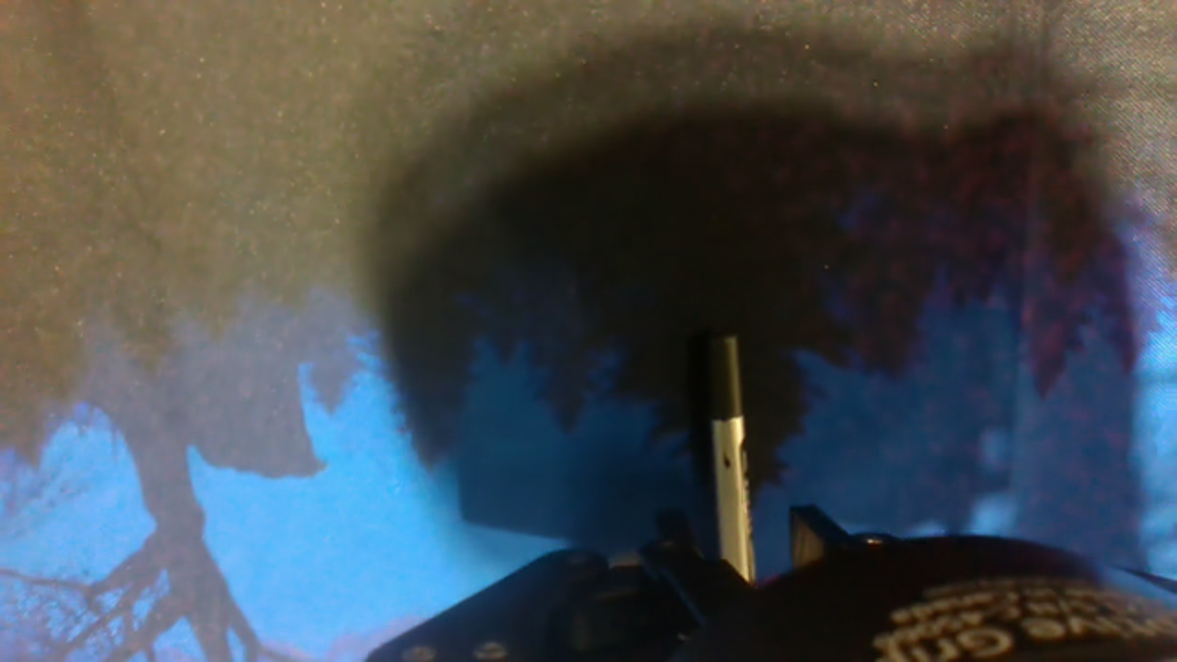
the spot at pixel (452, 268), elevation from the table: 0.0 centimeters
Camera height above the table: 21.1 centimeters
